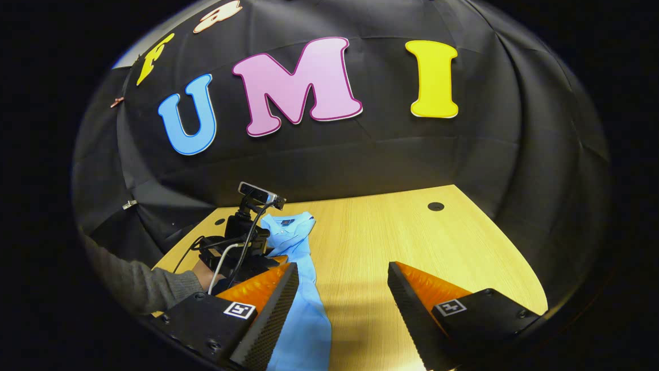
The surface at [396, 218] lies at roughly 18 inches from the camera.
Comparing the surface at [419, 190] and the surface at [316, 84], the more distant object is the surface at [419, 190].
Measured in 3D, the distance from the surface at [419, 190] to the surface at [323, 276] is 18 inches.
